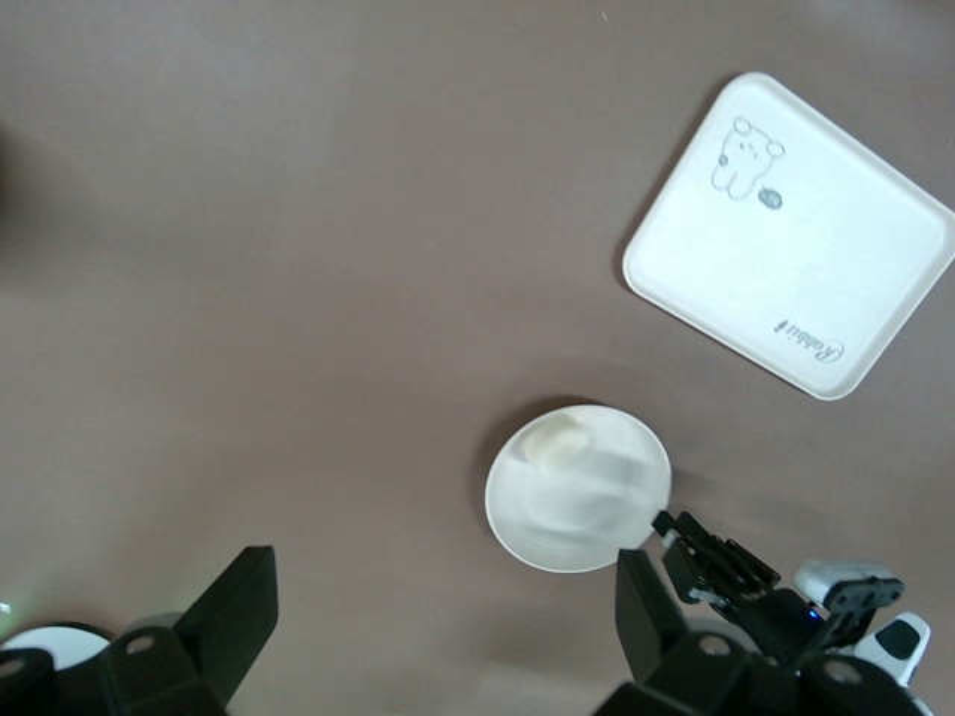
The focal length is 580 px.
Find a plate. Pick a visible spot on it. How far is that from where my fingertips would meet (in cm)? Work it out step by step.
Where the fingertips would meet: pixel (445, 583), depth ~ 16.4 cm
Plate: pixel (578, 481), depth ~ 63.1 cm
Ahead = object depth - fingertip depth = 63.1 - 16.4 = 46.7 cm
Right of the fingertips ~ 11.5 cm
Down from the fingertips ~ 6.5 cm
Distance = sqrt(ahead**2 + right**2 + down**2) = sqrt(46.7**2 + 11.5**2 + 6.5**2) = 48.5 cm
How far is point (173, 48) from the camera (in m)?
0.465
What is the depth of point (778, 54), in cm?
51.6
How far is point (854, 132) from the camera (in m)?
0.545
